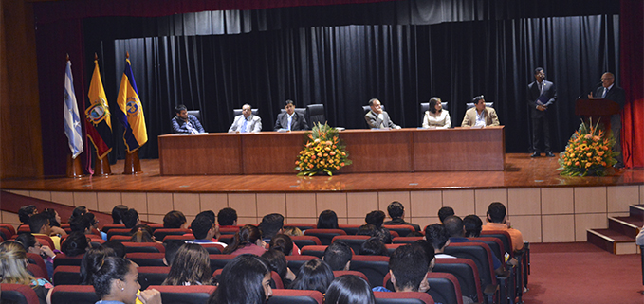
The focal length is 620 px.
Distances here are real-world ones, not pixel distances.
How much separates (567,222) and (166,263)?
16.2ft

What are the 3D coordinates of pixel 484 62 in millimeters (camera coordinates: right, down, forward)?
(2993, -1645, 11438)

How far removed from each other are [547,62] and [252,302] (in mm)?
10285

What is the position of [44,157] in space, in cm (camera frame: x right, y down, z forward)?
(-464, 10, 1035)

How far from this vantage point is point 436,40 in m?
11.6

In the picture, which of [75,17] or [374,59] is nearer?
[75,17]

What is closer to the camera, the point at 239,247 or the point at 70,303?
the point at 70,303

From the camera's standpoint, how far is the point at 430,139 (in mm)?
8719

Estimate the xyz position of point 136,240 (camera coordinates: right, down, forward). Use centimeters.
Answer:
(-127, 60, 425)

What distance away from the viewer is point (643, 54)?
8484 mm

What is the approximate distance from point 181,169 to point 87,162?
175 cm

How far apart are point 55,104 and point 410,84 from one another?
6343 millimetres

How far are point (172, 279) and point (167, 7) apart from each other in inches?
283

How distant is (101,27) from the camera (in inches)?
430

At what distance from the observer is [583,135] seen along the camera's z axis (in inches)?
294

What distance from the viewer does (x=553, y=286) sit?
17.1 ft

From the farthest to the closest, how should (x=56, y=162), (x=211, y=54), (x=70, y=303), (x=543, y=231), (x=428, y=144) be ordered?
1. (x=211, y=54)
2. (x=56, y=162)
3. (x=428, y=144)
4. (x=543, y=231)
5. (x=70, y=303)

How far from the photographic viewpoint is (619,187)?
6730 mm

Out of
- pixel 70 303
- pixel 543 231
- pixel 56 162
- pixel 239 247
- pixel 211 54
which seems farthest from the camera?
pixel 211 54

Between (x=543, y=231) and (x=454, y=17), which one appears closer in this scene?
(x=543, y=231)

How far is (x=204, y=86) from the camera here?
12719 mm

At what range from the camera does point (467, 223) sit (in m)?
4.30

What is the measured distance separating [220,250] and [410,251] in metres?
1.63
